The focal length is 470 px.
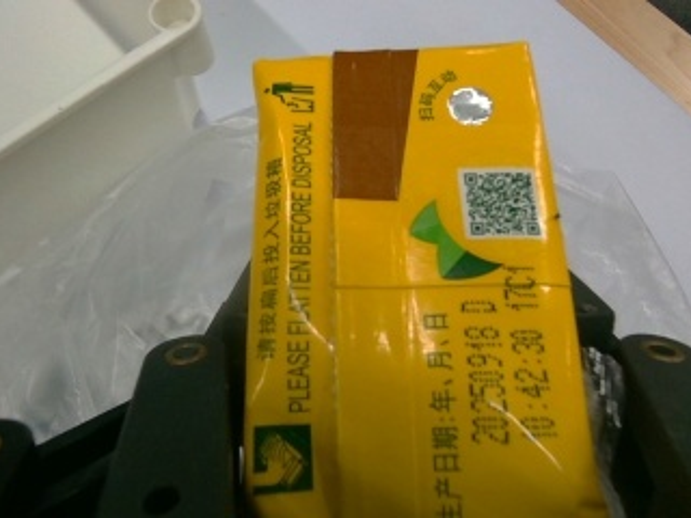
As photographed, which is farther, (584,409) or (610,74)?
(610,74)

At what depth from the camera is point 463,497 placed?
6.2 cm

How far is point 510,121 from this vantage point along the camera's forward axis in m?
0.077

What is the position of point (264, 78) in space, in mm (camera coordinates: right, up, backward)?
(-14, 32, -85)

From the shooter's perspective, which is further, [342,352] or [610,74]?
[610,74]

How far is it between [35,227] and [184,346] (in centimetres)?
16.6

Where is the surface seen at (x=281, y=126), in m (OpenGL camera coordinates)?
(-0.011, 0.023, -0.082)

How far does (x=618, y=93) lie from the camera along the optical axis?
0.837 feet

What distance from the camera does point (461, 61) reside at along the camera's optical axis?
0.265 feet

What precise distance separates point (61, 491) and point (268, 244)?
4.4cm

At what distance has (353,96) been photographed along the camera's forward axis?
8.2cm

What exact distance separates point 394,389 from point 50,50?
289 mm

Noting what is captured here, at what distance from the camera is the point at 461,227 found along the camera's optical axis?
0.073m

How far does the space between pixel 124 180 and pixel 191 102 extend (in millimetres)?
47

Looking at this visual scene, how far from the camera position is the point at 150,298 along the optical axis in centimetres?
21.9

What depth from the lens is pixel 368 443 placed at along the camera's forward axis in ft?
0.215
